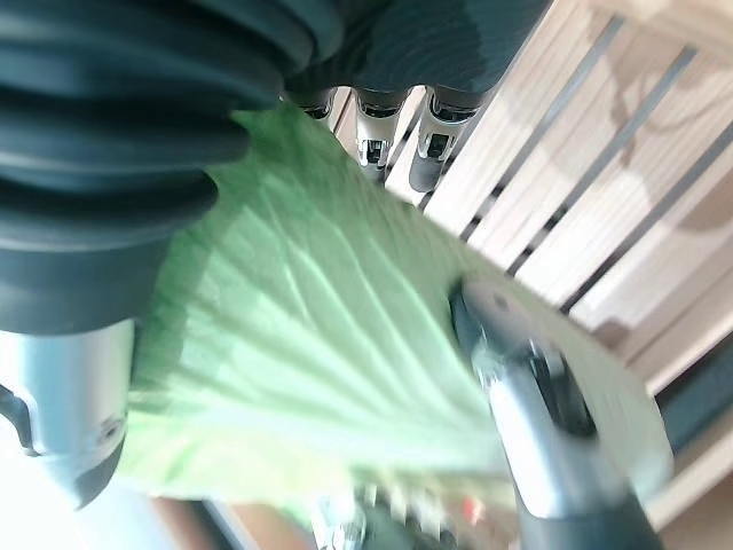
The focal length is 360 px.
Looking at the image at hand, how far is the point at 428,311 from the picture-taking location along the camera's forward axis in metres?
0.099

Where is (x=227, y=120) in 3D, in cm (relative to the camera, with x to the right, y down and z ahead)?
(-2.1, -3.0, 6.3)

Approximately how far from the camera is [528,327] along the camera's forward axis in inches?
4.08

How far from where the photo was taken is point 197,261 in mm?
80

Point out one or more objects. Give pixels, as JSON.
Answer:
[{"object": "crinkled green leaf", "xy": [309, 368]}]

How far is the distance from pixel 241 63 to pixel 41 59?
0.024 m

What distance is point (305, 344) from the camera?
8.8 cm

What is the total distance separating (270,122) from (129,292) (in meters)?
0.053

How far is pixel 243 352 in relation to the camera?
0.283 feet

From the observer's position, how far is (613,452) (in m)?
0.113

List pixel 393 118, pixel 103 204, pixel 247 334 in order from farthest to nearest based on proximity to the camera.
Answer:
1. pixel 393 118
2. pixel 247 334
3. pixel 103 204

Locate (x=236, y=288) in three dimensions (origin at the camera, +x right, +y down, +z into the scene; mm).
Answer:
(-26, -1, 83)

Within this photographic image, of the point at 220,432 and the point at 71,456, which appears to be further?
the point at 220,432

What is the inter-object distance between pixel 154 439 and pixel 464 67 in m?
0.120

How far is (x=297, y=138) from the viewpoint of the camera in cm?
9.6

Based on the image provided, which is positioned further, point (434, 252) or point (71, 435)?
point (434, 252)

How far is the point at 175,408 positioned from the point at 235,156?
61 mm

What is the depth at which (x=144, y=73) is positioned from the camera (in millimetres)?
46
